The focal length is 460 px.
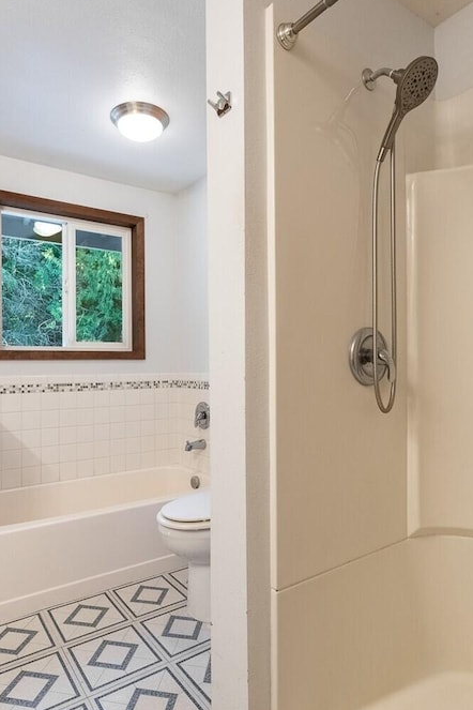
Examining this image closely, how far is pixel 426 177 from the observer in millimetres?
1590

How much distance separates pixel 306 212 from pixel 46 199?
210 cm

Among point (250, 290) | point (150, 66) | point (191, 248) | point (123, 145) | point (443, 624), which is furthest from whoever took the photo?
point (191, 248)

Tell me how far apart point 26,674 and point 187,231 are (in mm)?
2599

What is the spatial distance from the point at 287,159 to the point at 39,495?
2323mm

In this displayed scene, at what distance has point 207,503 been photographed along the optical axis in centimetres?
202

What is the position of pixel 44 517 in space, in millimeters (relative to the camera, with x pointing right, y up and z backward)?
(-1148, -969, -2631)

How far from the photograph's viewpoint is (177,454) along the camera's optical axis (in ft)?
10.4

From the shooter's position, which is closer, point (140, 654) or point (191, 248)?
point (140, 654)

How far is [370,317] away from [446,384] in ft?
1.22

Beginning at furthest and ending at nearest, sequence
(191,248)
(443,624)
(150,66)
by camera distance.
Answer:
1. (191,248)
2. (150,66)
3. (443,624)

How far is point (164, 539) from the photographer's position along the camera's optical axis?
190cm

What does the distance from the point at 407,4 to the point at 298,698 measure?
2.22 meters

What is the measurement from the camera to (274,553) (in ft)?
3.90

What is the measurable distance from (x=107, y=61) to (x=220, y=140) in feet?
3.26

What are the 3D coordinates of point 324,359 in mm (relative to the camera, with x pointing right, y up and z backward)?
(245, -13, -1309)

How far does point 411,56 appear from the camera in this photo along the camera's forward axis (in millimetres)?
1680

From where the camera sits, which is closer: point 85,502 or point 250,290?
point 250,290

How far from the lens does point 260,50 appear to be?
3.94 feet

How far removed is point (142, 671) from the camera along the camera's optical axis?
5.29 ft

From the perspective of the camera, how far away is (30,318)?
2797 millimetres

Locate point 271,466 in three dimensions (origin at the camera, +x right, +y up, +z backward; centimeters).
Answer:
(9, -29, -120)

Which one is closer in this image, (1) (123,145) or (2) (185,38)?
(2) (185,38)
